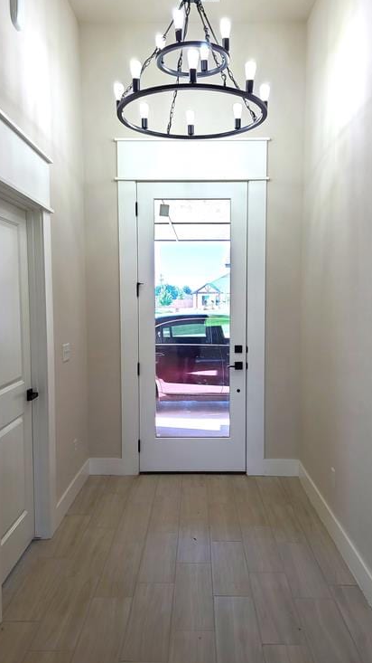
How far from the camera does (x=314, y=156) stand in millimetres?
3045

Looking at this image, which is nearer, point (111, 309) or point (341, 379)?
point (341, 379)

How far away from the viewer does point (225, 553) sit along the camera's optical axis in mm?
2451

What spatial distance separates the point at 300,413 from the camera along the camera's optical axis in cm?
346

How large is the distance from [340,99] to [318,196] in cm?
64

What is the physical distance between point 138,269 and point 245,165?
121cm

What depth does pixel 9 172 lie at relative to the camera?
1985mm

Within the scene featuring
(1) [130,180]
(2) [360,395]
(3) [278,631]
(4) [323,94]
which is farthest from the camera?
(1) [130,180]

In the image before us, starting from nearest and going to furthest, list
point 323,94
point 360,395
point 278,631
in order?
1. point 278,631
2. point 360,395
3. point 323,94

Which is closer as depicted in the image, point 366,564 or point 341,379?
point 366,564

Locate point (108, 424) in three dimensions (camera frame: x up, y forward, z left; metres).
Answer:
(-0.79, 3.52, 0.66)

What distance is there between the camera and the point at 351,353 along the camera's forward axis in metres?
2.32

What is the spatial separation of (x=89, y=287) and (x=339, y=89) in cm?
226

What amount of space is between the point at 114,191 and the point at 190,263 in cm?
86

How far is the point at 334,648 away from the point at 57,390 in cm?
203

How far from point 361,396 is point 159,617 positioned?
4.82 feet

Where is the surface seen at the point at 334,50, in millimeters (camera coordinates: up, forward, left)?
(1791, 2629, -947)

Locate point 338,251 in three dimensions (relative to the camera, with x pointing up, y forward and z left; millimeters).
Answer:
(489, 2545, -935)

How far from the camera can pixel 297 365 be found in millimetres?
3470

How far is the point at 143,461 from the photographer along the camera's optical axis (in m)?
3.53

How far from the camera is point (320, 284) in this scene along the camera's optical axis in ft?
9.56

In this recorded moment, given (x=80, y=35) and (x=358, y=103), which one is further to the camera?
(x=80, y=35)

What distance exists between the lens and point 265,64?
10.8 ft
